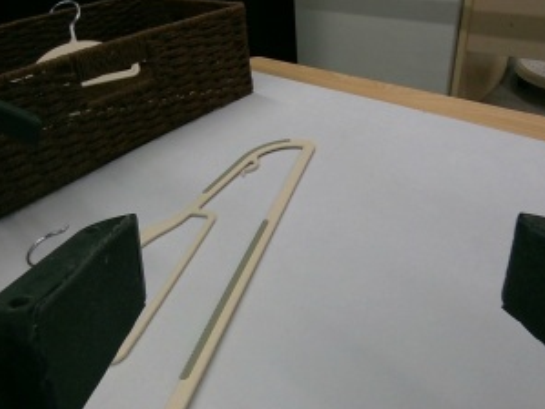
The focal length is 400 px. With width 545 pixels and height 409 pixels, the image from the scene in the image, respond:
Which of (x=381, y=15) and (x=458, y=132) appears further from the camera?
(x=381, y=15)

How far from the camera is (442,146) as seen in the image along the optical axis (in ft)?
1.31

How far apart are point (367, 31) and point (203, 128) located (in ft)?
4.09

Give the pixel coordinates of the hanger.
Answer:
(243, 260)

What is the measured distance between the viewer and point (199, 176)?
416mm

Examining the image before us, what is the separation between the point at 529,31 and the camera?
1.21 metres

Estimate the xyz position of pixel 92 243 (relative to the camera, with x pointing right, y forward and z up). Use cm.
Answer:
(-3.4, 7.7, -0.8)

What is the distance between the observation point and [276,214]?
0.35 metres

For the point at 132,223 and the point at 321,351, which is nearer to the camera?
the point at 132,223

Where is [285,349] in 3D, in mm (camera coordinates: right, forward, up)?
(8, 246, -90)

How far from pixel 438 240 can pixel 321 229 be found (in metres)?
0.09

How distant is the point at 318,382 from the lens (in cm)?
22.7

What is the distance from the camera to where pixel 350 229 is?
32.3cm

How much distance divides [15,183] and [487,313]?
42.6cm

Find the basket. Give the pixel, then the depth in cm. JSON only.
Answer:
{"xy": [128, 95], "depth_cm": 44.3}

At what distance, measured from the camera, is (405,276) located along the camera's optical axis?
0.910 ft

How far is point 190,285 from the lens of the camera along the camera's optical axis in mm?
299

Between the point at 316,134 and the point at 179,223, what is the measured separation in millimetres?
191

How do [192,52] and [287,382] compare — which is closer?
[287,382]
